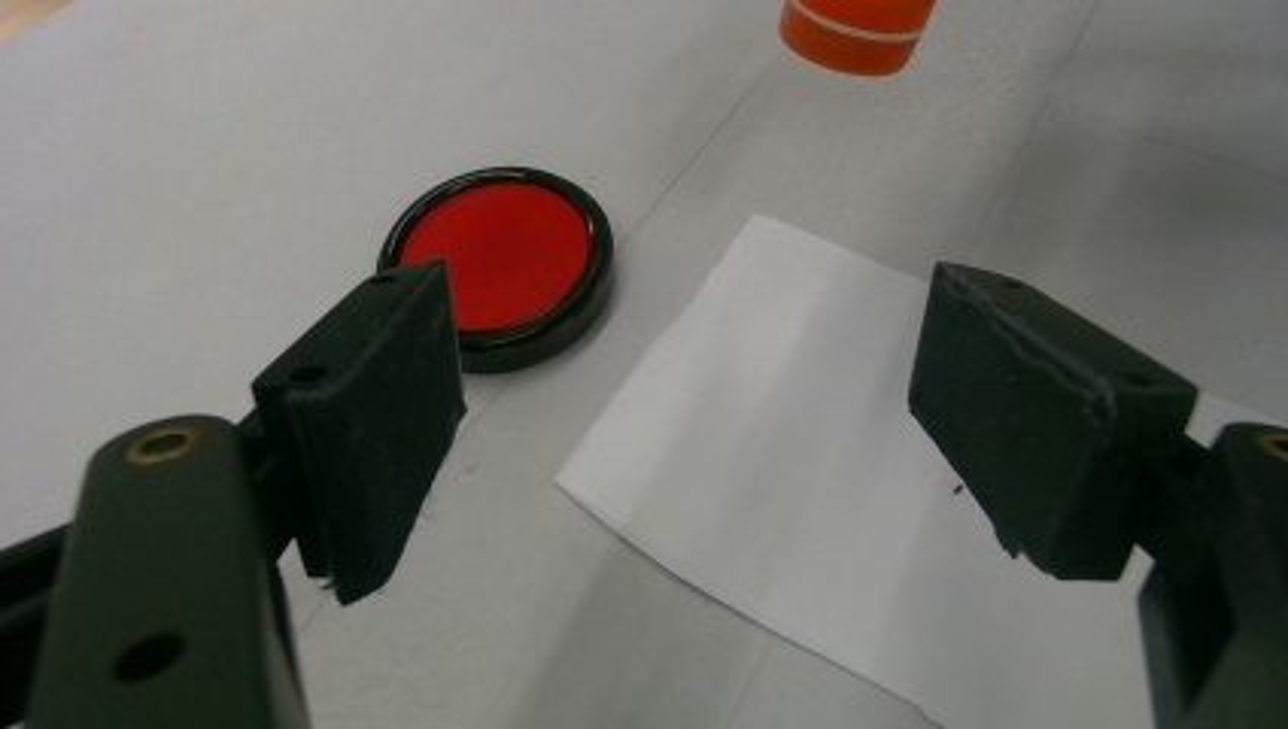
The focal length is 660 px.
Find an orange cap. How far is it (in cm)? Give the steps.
Pixel: (855, 37)
Opposite edges: (785, 37), (918, 37)
Span in pixels = 918 - 785 = 133 px
True span ≈ 2.3 cm
Depth = focal length * true span / span in pixels = 660 * 2.3 / 133 = 11.4 cm
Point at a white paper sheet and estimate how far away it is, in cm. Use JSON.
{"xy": [757, 463], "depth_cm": 16.6}
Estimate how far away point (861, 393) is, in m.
0.174
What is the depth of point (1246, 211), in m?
0.200
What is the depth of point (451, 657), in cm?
14.6
